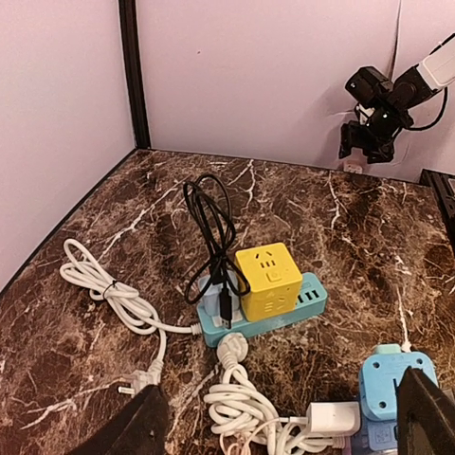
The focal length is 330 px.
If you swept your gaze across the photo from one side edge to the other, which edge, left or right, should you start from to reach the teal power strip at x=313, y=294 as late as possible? left
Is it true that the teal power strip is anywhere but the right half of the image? no
